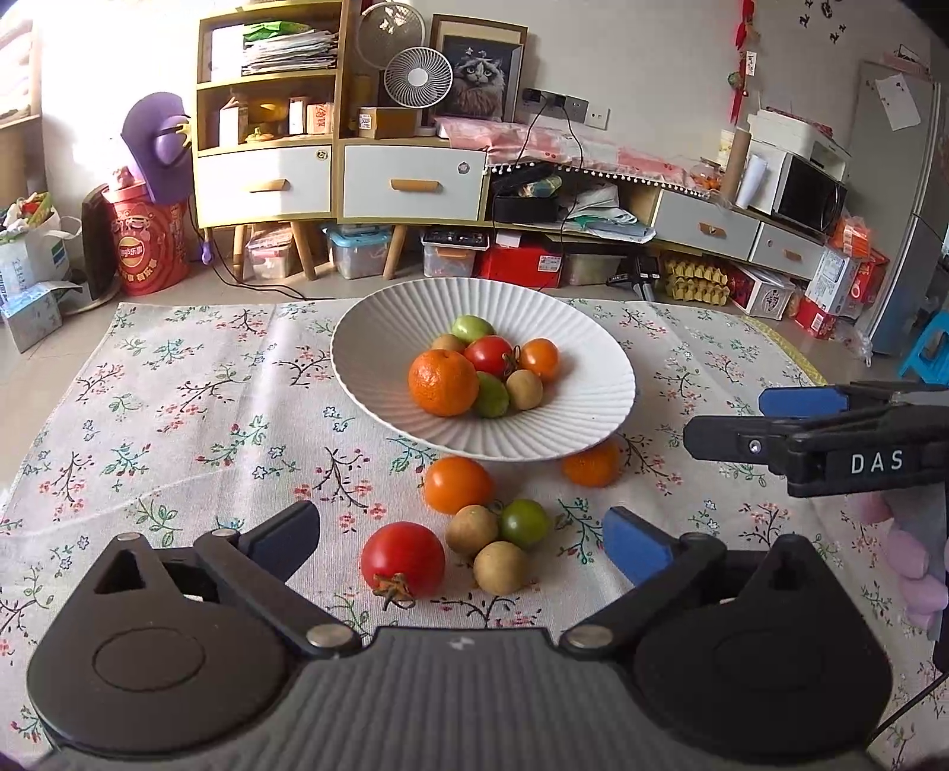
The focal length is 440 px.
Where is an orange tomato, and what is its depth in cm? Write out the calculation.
Location: (457, 484)
Endpoints: (423, 485), (494, 485)
Size in the image = 494 - 423 = 71 px
Real size ≈ 3.8 cm
Distance = focal length * real size / size in the image = 440 * 3.8 / 71 = 23.5 cm
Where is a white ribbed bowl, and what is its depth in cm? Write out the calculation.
Location: (380, 331)
Endpoints: (332, 337), (633, 402)
Size in the image = sqrt((633 - 332)^2 + (402 - 337)^2) = 308 px
Real size ≈ 20.3 cm
Distance = focal length * real size / size in the image = 440 * 20.3 / 308 = 29.0 cm
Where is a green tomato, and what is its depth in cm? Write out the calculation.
Location: (524, 522)
Endpoints: (501, 511), (548, 534)
Size in the image = sqrt((548 - 501)^2 + (534 - 511)^2) = 52 px
Real size ≈ 2.7 cm
Distance = focal length * real size / size in the image = 440 * 2.7 / 52 = 22.8 cm
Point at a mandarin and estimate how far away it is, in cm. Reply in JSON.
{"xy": [592, 465], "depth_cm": 25.3}
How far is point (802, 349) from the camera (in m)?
1.312
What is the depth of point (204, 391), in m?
0.286
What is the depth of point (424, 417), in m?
0.265
